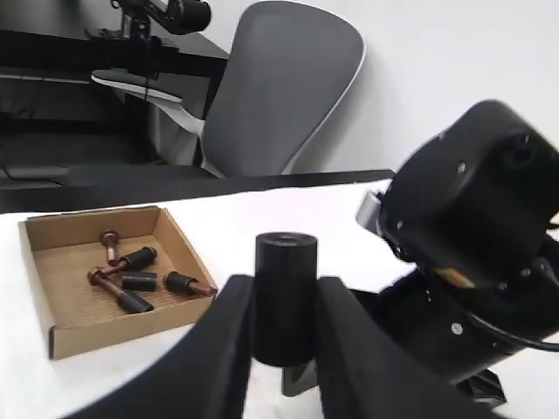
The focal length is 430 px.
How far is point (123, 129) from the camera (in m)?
2.190
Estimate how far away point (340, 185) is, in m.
0.824
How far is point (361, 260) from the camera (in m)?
0.621
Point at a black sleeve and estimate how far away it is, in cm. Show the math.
Pixel: (286, 262)
Edges: (283, 367), (287, 232)
Apparent size = sqrt((287 - 283)^2 + (367 - 232)^2) = 135 px
Actual size ≈ 3.4 cm
Distance from the camera = focal length * actual size / apparent size = 430 * 3.4 / 135 = 10.8 cm
